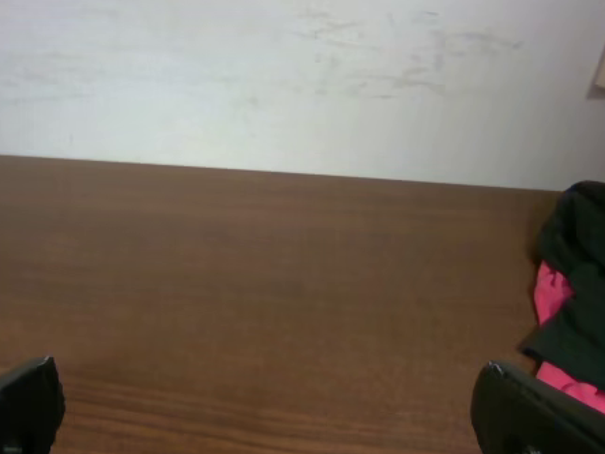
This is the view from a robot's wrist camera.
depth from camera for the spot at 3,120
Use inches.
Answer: 23.9 inches.
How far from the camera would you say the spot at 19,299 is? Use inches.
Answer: 14.3 inches.
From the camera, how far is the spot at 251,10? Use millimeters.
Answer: 531 millimeters.
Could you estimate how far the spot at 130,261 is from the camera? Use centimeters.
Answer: 42.1 centimeters.
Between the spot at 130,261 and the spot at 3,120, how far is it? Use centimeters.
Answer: 37.8 centimeters.
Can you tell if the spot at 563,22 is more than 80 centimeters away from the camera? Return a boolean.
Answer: False
